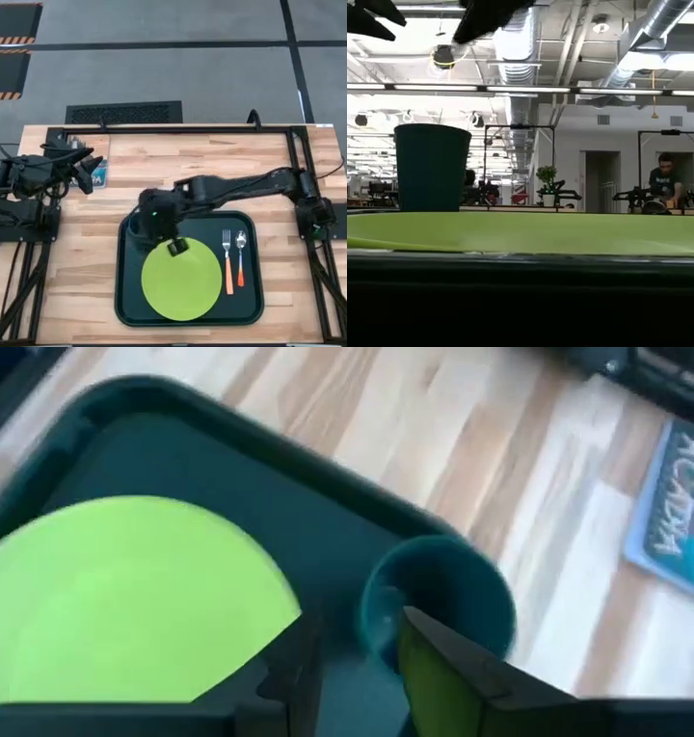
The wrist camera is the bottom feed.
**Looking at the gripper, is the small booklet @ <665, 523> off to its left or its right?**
right

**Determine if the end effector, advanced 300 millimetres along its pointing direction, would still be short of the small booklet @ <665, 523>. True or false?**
False

